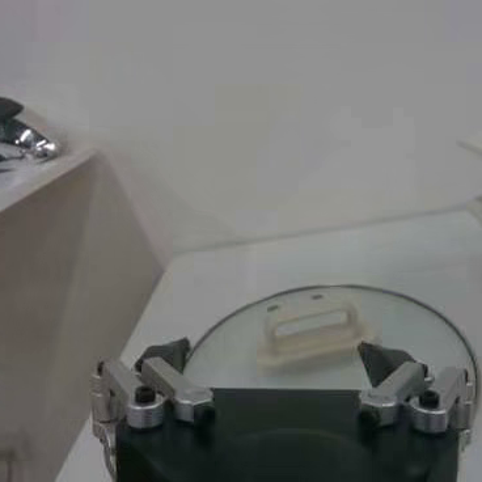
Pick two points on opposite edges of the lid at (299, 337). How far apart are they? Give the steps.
Physical size ≈ 27.3 cm
Edge pixels: (203, 337), (464, 337)
Size in pixels = 464 - 203 = 261 px
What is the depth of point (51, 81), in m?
0.637
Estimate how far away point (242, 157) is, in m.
0.664
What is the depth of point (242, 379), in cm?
42.3
